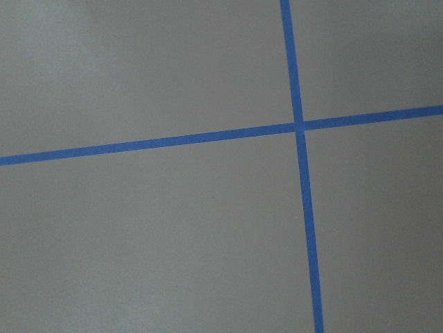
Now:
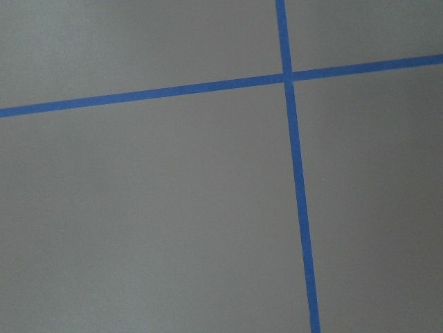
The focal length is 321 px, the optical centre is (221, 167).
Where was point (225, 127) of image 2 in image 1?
[233, 178]
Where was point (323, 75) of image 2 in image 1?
[336, 125]
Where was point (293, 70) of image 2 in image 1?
[305, 119]
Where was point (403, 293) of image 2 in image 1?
out of view
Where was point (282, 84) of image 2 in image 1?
[293, 133]
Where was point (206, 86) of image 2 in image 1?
[213, 135]
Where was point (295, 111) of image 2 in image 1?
[306, 162]
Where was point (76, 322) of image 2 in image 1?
out of view
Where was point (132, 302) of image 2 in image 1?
out of view
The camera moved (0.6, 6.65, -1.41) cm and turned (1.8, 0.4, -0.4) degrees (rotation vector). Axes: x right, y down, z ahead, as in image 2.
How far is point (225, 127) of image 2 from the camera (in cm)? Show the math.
Same point in image 1: (233, 178)
Lens distortion: small
With the camera's turn undone = (233, 178) rotated by (-1.8, -0.4, 0.4) degrees = (231, 188)
Disparity in y = 188 − 127 = 61 px
Pixels from centre = 188 − 167 = 21 px
Depth = (focal length × move down − pixels from centre × move ahead) ÷ disparity = (321 × 6.65 − 21 × (-1.41)) ÷ 61 = (2134.65 − (-29.61)) ÷ 61 = 2164.26 ÷ 61 = 35.5 cm
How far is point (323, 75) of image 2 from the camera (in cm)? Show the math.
Same point in image 1: (336, 125)
Lens distortion: small
With the camera's turn undone = (336, 125) rotated by (-1.8, -0.4, 0.4) degrees = (333, 136)
Disparity in y = 136 − 75 = 61 px
Pixels from centre = 136 − 167 = -31 px
Depth = (focal length × move down − pixels from centre × move ahead) ÷ disparity = (321 × 6.65 − (-31) × (-1.41)) ÷ 61 = (2134.65 − 43.71) ÷ 61 = 2090.94 ÷ 61 = 34.3 cm
